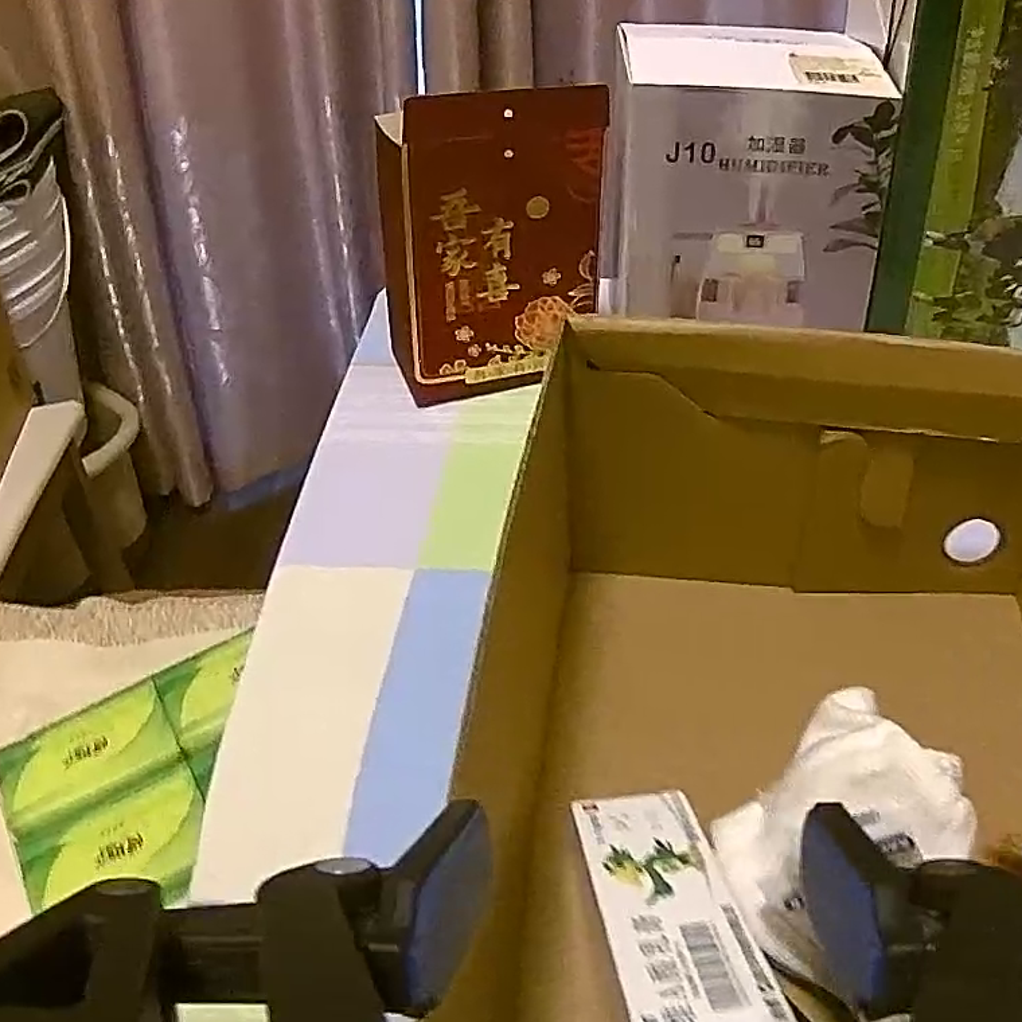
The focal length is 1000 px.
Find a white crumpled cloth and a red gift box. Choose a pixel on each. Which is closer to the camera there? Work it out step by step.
White crumpled cloth: at (866, 763), depth ≈ 30.6 cm
Red gift box: at (503, 244), depth ≈ 49.0 cm
Comparison: 30.6 < 49.0
Answer: white crumpled cloth
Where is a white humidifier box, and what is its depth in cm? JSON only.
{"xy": [752, 188], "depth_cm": 47.2}
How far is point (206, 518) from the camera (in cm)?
160.5
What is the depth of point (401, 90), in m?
1.260
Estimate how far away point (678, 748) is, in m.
0.381
